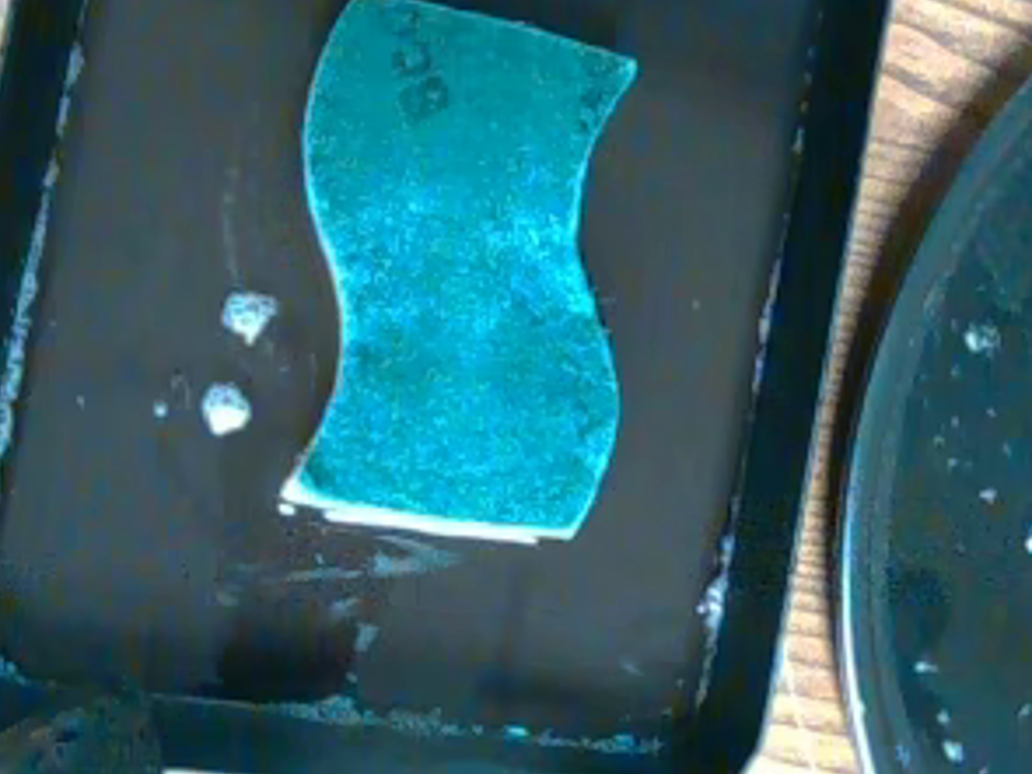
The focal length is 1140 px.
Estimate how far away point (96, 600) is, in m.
0.26
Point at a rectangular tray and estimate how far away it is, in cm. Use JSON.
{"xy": [57, 236], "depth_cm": 25.9}
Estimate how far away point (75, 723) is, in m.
0.08
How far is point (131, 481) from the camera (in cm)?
26.3
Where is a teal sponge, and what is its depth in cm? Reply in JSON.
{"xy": [460, 267], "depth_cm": 27.8}
